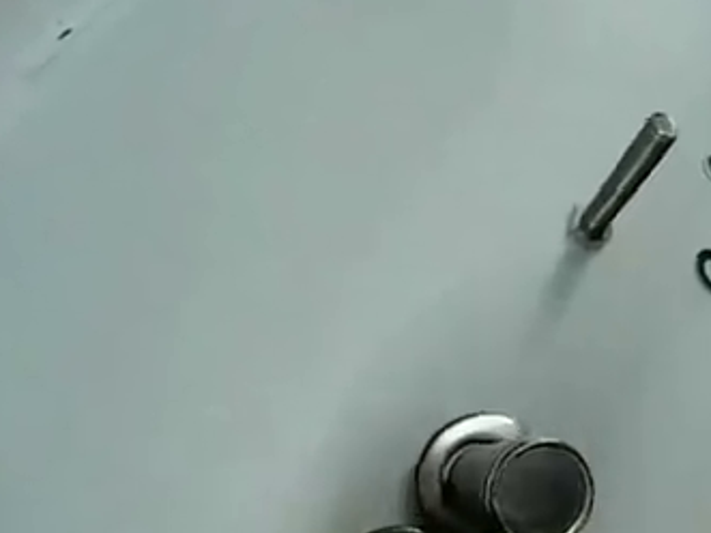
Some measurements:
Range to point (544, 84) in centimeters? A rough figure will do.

18

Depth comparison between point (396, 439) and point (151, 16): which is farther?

point (151, 16)

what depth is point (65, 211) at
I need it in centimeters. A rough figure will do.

18

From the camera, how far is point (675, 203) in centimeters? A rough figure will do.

15

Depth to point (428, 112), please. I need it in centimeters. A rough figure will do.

18

